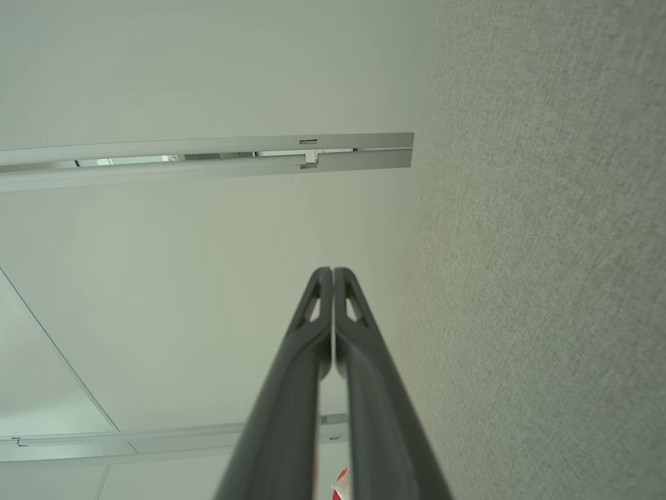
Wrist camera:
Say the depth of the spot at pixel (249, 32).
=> The spot at pixel (249, 32) sits about 576 millimetres away.
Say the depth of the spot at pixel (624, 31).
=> The spot at pixel (624, 31) sits about 135 millimetres away.
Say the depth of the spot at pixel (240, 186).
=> The spot at pixel (240, 186) sits about 722 millimetres away.
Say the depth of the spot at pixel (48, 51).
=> The spot at pixel (48, 51) sits about 561 millimetres away.
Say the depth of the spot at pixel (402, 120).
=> The spot at pixel (402, 120) sits about 677 millimetres away.
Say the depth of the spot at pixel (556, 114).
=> The spot at pixel (556, 114) sits about 174 millimetres away.
